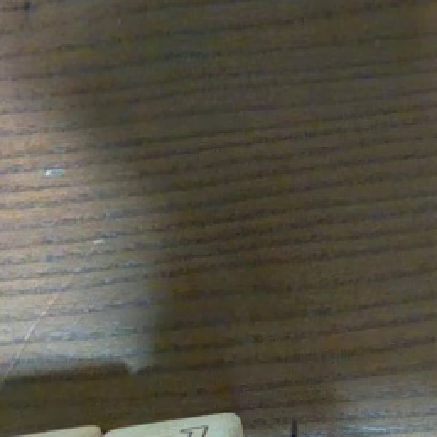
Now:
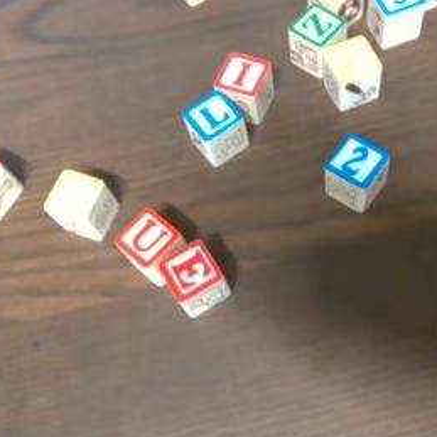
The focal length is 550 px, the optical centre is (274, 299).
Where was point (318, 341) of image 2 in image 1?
out of view
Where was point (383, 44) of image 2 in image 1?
out of view
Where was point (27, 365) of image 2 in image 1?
[3, 67]
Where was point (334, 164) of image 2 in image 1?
out of view
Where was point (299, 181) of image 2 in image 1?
out of view
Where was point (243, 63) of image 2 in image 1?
out of view
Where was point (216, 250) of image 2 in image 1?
out of view
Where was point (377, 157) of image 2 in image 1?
out of view
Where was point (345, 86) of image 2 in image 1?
out of view
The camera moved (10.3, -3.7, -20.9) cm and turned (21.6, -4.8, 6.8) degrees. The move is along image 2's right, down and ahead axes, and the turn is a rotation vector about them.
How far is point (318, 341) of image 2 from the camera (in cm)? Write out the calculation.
In image 1: out of view, so can't triangulate
Depth by eye ≈ 32.8 cm
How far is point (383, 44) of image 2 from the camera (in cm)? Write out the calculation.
In image 1: out of view, so can't triangulate
Depth by eye ≈ 39.0 cm
